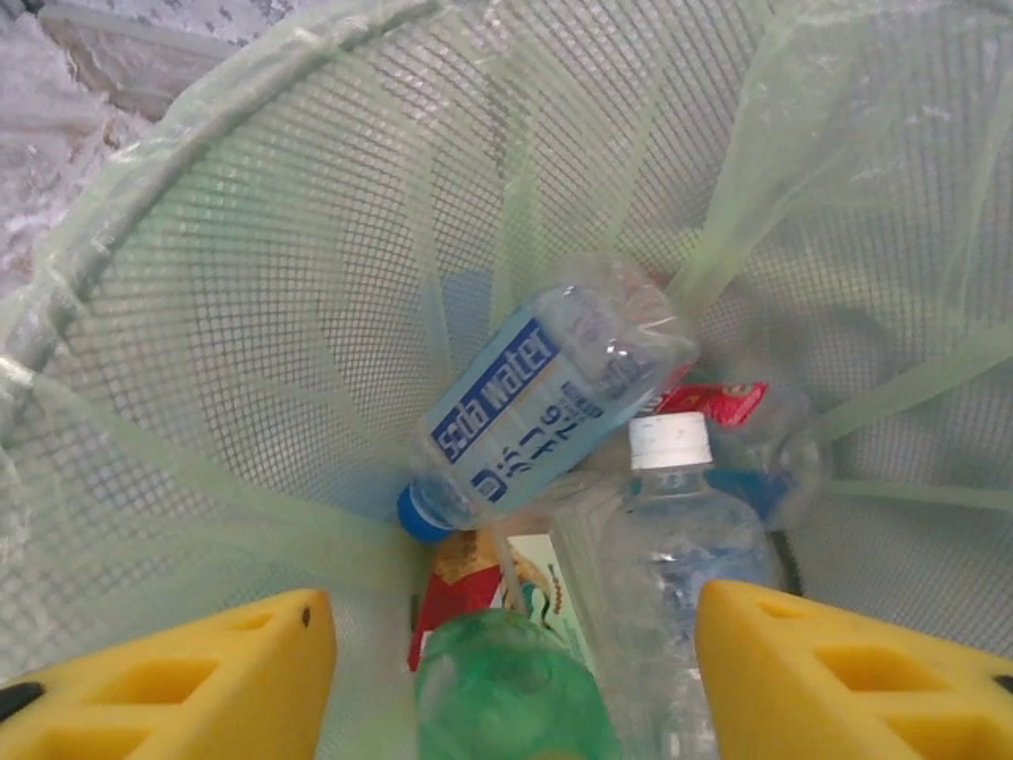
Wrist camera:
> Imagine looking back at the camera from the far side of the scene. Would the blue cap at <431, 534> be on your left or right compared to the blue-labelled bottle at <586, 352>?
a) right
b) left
a)
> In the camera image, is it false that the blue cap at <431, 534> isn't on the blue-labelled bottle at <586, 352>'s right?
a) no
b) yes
a)
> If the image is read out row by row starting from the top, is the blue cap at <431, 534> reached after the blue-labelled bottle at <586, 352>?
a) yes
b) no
a)
